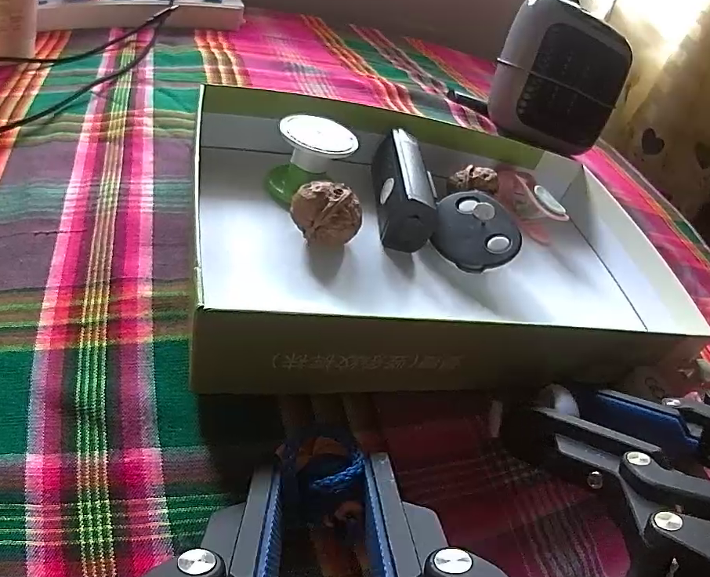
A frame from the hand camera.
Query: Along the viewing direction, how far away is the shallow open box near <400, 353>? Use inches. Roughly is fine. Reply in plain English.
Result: The camera is separated from the shallow open box near <400, 353> by 5 inches.
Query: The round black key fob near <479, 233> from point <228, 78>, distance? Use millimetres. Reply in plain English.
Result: distance from the round black key fob near <479, 233> to point <228, 78> is roughly 206 millimetres
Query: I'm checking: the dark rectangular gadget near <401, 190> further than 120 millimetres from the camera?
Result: yes
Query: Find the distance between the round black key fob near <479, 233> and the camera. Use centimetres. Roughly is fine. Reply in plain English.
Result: From where the picture was taken, the round black key fob near <479, 233> is about 21 centimetres away.
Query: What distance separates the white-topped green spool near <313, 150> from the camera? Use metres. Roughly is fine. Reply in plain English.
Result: In camera coordinates, the white-topped green spool near <313, 150> has a depth of 0.19 metres.
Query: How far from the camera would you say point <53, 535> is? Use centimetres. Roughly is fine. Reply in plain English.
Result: Along the camera's viewing axis, point <53, 535> is 9 centimetres out.
